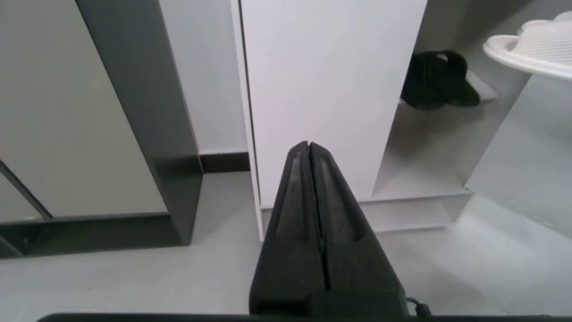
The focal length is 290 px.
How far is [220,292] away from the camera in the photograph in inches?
25.05

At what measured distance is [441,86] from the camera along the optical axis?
56.0 centimetres

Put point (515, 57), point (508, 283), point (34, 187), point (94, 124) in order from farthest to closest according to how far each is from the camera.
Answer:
point (508, 283) → point (34, 187) → point (94, 124) → point (515, 57)

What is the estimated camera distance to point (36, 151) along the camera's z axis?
0.489m

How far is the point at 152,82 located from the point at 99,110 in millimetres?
131

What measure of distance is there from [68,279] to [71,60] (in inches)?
20.55

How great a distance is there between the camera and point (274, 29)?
1.277 feet

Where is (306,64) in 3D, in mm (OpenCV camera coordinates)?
(30, -146, 426)

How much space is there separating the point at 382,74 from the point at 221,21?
0.386 meters

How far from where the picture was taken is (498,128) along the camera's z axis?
56.0 cm

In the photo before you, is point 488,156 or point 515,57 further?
point 488,156

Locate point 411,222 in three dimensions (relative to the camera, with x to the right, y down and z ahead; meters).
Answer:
(0.318, 0.145, 0.733)

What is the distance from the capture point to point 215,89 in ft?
2.429

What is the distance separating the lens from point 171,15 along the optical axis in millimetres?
618

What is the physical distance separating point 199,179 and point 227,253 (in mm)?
257

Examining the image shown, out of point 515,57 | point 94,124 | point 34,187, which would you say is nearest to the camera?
point 515,57

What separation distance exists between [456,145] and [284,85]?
493 millimetres

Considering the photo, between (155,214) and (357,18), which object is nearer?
(357,18)

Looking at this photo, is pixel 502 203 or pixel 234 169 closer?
pixel 502 203

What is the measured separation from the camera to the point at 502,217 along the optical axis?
2.463 ft

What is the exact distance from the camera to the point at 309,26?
391 millimetres

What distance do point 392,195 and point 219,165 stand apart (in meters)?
0.508

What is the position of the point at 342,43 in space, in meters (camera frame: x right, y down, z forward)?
(0.081, -0.171, 0.410)
